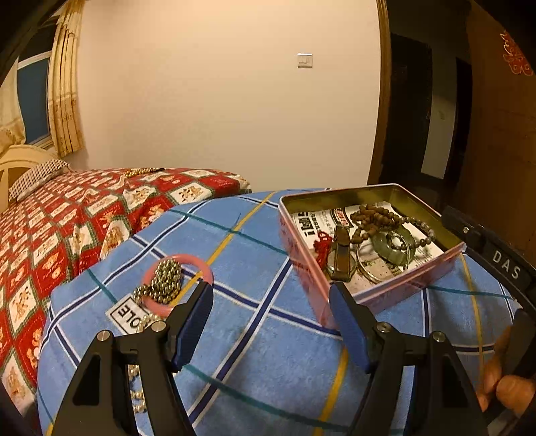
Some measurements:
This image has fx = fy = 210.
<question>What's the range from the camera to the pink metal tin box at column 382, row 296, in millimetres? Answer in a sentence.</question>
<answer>The depth of the pink metal tin box at column 382, row 296 is 141 mm.</answer>
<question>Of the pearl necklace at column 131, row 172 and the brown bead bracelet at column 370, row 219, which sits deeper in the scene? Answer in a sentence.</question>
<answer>Measured from the camera, the farther of the pearl necklace at column 131, row 172 and the brown bead bracelet at column 370, row 219 is the pearl necklace.</answer>
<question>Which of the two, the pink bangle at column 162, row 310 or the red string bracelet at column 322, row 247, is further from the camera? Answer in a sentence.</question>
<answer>As for the pink bangle at column 162, row 310 and the red string bracelet at column 322, row 247, the farther away is the red string bracelet.</answer>
